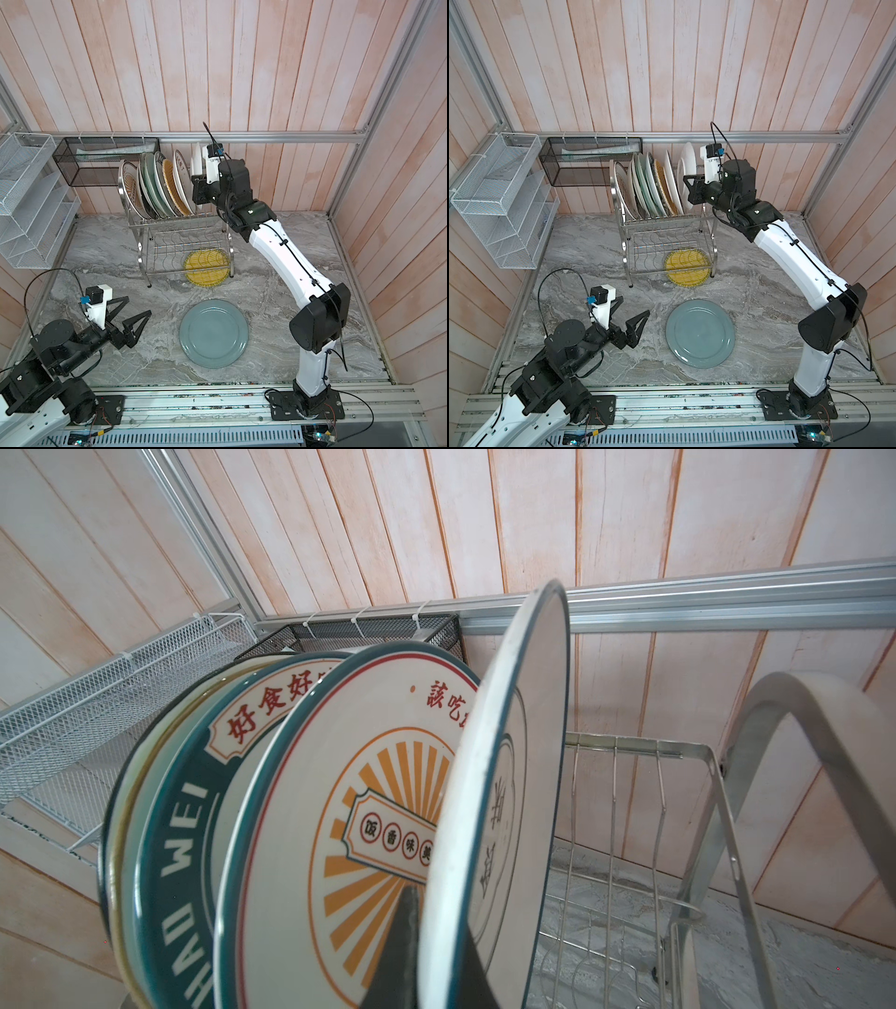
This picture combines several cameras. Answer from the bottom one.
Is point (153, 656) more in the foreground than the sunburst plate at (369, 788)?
No.

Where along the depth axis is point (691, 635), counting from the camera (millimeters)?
285 millimeters.

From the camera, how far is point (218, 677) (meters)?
0.161 meters.

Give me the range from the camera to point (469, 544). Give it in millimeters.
342 millimeters.

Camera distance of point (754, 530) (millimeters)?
229 millimeters.

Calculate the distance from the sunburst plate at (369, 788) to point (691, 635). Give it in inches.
12.7 inches.

